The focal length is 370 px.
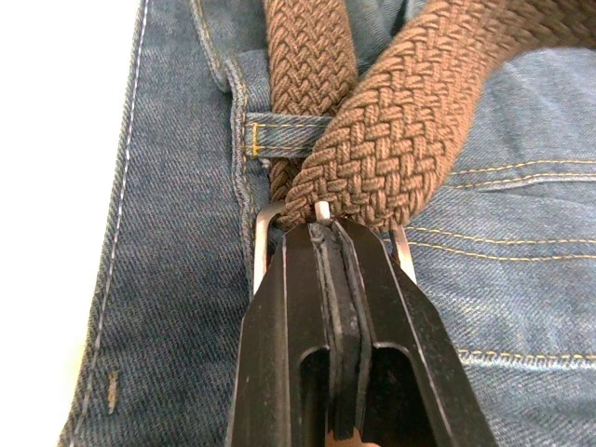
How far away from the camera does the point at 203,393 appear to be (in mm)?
89

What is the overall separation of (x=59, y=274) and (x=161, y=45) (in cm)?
8.7

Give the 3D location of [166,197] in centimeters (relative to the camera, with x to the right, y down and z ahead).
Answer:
(-3.9, -0.6, 10.9)

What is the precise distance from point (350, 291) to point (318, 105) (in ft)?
0.204

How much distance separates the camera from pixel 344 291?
67 millimetres

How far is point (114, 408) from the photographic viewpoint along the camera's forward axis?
0.084 meters

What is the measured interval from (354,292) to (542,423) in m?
0.085

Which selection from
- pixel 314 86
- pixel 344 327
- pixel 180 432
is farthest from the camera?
pixel 314 86

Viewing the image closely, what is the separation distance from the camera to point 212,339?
9.5 centimetres

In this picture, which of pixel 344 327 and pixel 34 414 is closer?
pixel 344 327

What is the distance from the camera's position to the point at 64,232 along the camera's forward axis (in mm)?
108

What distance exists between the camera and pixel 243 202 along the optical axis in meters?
0.110

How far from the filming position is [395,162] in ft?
0.295

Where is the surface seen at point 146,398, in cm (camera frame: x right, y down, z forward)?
(-3.6, 4.3, 8.7)

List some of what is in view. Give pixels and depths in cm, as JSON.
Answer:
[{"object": "silver buckle", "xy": [264, 233], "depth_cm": 10.1}]

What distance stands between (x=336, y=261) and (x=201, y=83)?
90 mm

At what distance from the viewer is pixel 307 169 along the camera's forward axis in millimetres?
95

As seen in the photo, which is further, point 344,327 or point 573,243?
point 573,243
